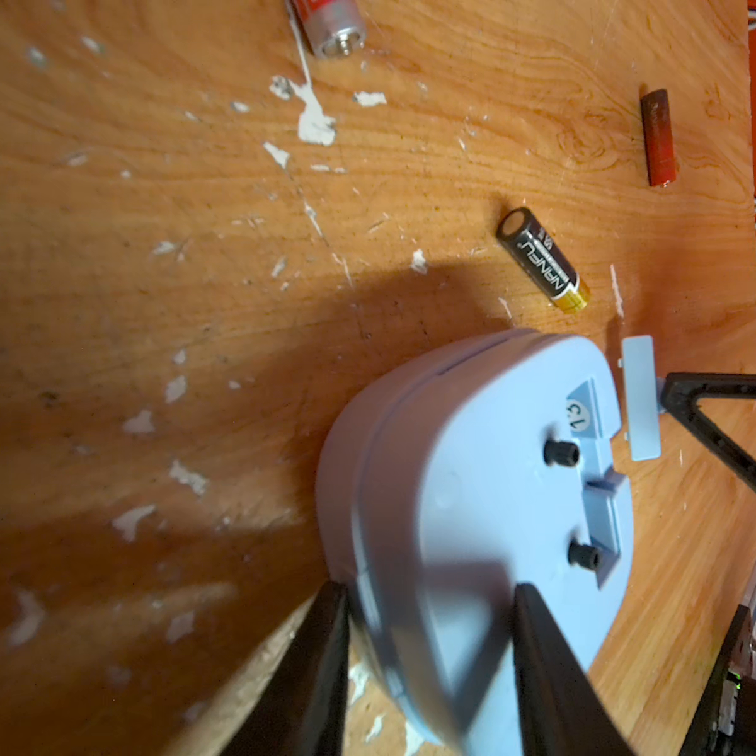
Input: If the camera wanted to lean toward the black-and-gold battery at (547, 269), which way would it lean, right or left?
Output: right
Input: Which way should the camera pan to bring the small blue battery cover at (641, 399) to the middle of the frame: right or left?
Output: right
